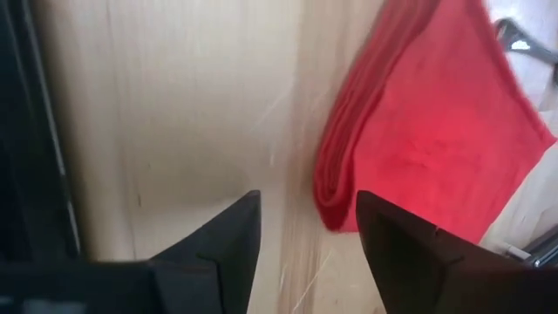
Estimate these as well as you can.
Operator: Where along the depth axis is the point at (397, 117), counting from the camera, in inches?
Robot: That's 5.1 in.
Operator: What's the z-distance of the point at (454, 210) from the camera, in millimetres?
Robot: I'd say 194 mm.
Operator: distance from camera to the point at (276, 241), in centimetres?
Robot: About 12.3 cm from the camera.
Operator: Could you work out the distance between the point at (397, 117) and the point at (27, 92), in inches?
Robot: 5.1 in
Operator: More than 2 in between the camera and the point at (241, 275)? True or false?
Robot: True
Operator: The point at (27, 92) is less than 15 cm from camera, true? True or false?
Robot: True
